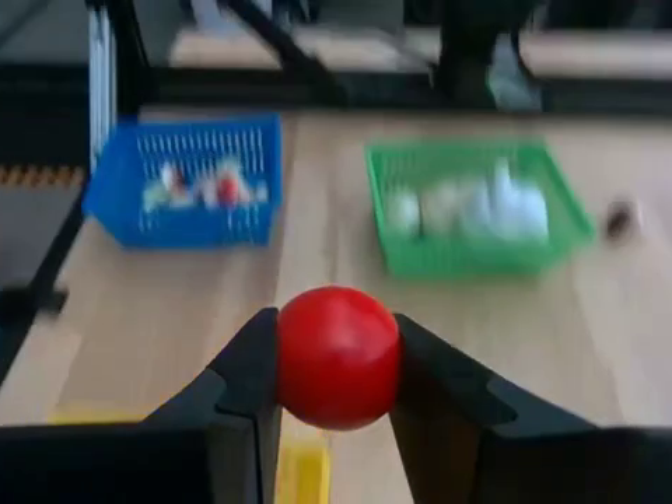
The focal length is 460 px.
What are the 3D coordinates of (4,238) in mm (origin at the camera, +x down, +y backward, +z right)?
(-46, -1456, -1143)

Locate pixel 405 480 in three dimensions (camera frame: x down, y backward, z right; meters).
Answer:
(0.138, -0.275, 0.041)

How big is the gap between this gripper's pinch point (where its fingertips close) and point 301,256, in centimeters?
27.3

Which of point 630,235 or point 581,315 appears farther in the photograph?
point 630,235

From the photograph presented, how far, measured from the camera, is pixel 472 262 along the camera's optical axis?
0.349 m

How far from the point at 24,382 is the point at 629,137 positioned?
1.991 feet

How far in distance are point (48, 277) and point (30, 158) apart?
1747mm

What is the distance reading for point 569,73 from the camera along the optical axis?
57.9cm

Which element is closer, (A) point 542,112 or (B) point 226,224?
(B) point 226,224

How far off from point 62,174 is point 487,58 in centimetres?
171.2

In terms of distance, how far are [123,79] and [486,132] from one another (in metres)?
0.395

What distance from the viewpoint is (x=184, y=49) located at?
1.951 feet

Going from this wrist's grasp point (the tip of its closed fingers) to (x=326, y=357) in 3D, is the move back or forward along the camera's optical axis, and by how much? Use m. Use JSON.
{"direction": "back", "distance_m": 0.025}

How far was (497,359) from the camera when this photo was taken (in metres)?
0.331

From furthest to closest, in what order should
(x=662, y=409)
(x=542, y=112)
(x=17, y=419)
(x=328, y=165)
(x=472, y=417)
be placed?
(x=542, y=112) > (x=328, y=165) > (x=662, y=409) > (x=17, y=419) > (x=472, y=417)

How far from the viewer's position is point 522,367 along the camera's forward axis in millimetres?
328

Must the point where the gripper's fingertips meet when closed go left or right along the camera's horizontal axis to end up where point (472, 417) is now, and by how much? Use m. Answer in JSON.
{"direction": "right", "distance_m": 0.018}

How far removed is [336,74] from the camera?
48.8cm

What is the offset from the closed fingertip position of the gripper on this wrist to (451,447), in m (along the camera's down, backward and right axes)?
(0.011, 0.039, 0.017)

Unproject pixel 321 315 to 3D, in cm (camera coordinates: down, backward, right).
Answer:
(1.3, -9.0, -0.3)

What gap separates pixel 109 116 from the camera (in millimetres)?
432

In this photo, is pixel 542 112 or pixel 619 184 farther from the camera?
pixel 542 112

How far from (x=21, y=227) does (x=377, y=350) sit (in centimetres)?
179.5

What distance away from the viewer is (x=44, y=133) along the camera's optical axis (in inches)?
72.02

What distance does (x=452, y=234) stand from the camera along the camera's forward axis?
35.3cm

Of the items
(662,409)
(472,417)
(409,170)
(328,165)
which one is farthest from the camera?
(328,165)

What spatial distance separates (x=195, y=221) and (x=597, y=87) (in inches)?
19.11
